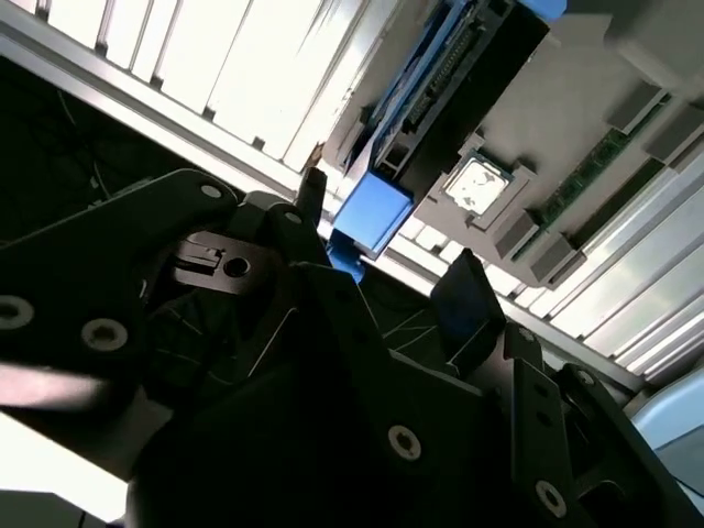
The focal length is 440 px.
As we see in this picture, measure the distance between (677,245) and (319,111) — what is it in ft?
0.949

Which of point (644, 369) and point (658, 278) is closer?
point (658, 278)

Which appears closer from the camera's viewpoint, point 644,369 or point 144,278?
point 144,278

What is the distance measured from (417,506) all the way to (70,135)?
1.387 metres

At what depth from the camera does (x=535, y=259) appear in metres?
0.331

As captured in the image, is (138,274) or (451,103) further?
(451,103)

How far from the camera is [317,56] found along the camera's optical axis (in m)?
0.281

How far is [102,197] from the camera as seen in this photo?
4.081 feet

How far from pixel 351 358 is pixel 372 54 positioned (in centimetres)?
25.5

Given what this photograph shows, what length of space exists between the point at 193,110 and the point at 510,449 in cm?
30.3

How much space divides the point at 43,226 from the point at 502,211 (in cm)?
143.7

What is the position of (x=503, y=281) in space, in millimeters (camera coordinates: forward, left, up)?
(357, -125, -16)

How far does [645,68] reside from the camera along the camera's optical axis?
14.5cm

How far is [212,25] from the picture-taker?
276mm

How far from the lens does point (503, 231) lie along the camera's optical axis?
12.69 inches

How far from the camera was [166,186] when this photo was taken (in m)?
0.098

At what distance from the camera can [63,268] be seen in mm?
68

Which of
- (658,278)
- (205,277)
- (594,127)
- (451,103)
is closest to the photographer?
(205,277)

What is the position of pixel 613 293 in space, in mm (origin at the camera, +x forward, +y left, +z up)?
(356, -217, -26)

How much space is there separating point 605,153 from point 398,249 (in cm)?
15.7

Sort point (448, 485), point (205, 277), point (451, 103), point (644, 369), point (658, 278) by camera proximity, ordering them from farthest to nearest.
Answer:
1. point (644, 369)
2. point (658, 278)
3. point (451, 103)
4. point (205, 277)
5. point (448, 485)

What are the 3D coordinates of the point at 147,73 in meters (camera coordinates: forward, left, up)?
(0.293, 0.138, 0.129)

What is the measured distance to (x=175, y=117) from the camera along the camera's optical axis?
0.308 m
